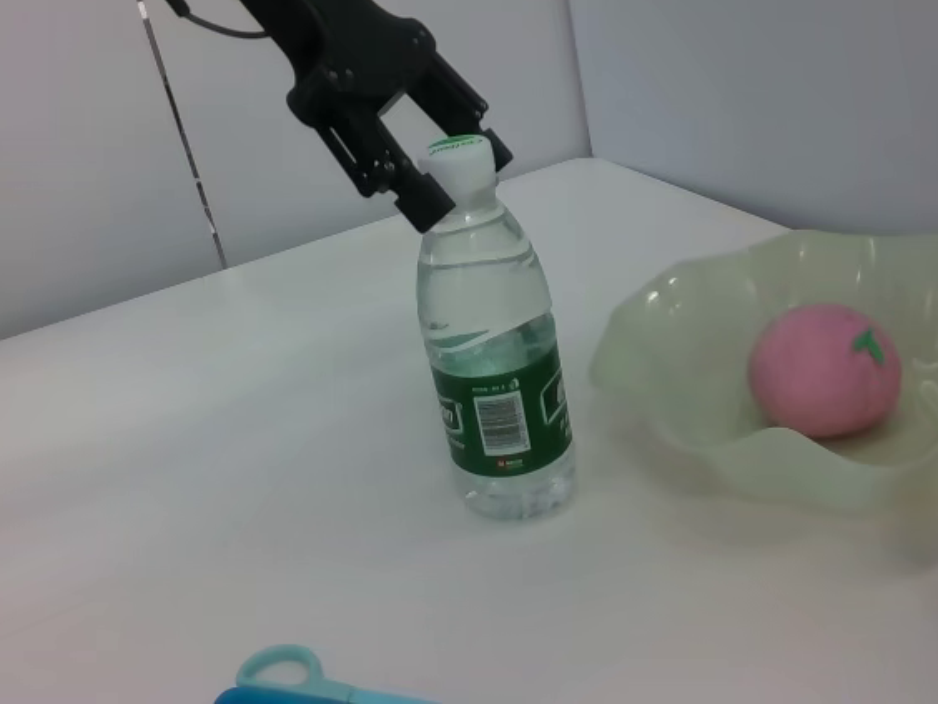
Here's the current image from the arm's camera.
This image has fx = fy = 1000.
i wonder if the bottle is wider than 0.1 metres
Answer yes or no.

no

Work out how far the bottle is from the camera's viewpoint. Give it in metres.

The bottle has a depth from the camera of 0.440 metres.

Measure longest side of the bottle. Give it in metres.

At its longest, the bottle measures roughly 0.179 metres.

